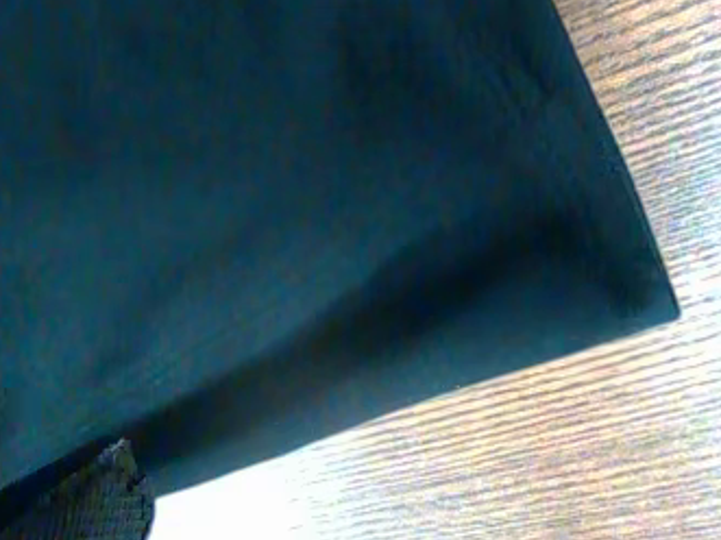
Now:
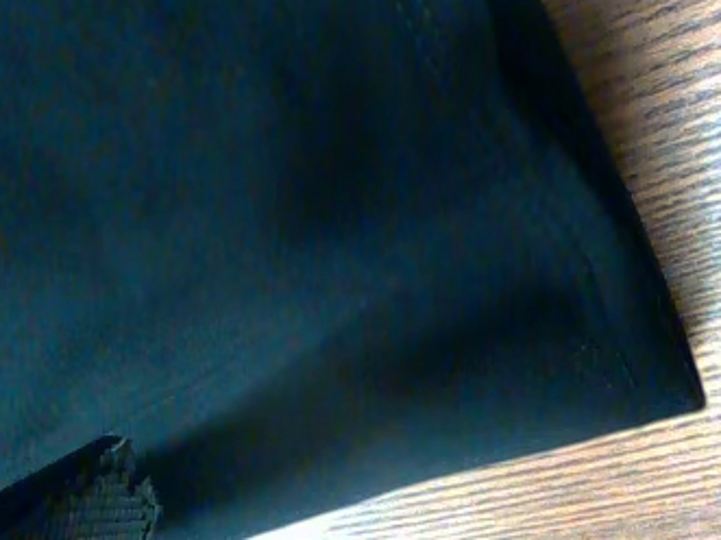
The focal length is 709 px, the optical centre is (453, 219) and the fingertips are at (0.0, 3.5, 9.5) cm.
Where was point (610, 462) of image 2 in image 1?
[606, 384]
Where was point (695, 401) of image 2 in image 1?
[675, 325]
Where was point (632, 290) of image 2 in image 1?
[622, 227]
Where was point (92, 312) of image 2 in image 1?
[175, 253]
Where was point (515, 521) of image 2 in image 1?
[524, 442]
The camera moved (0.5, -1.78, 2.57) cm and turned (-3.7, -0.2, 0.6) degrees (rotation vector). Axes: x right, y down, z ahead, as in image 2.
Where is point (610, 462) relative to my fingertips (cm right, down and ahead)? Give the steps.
Match in image 1: (606, 384)
Lens distortion: small
With the camera's turn undone = (606, 384) rotated by (3.7, 0.2, -0.6) degrees = (608, 335)
Shift in y = 335 - 462 = -127 px
Pixels from centre = 335 - 219 = 116 px
Depth = (focal length * move down - pixels from centre * move ahead) / shift = (709 * (-1.78) - 116 * 2.57) / (-127) = (-1262.02 - 298.12) / (-127) = -1560.14 / (-127) = 12.3 cm
Right of the camera = (x - centre x) * depth / focal length = (610 - 453) * 12.3 / 709 = 2.7 cm
Down from the camera = (y - centre y) * depth / focal length = (462 - 219) * 12.3 / 709 = 4.2 cm
From the fingertips = (right, down, depth) - fingertips = (2.7, 4.2, 12.3) - (0.0, 3.5, 9.5) = (2.7, 0.7, 2.8) cm
Would closing now pinch that exact spot? no
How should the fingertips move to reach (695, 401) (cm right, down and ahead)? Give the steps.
Match in image 1: (675, 325)
Lens distortion: small
With the camera's turn undone = (675, 325) rotated by (3.7, 0.2, -0.6) degrees = (677, 276)
Shift in y = 276 - 401 = -125 px
Pixels from centre = 276 - 219 = 57 px
Depth = (focal length * move down - pixels from centre * move ahead) / shift = (709 * (-1.78) - 57 * 2.57) / (-125) = (-1262.02 - 146.49) / (-125) = -1408.51 / (-125) = 11.3 cm
Right of the camera = (x - centre x) * depth / focal length = (695 - 453) * 11.3 / 709 = 3.9 cm
Down from the camera = (y - centre y) * depth / focal length = (401 - 219) * 11.3 / 709 = 2.9 cm
From the fingertips = (right, down, depth) - fingertips = (3.9, 2.9, 11.3) - (0.0, 3.5, 9.5) = (3.9, -0.6, 1.8) cm
Would closing now pinch that exact spot? no
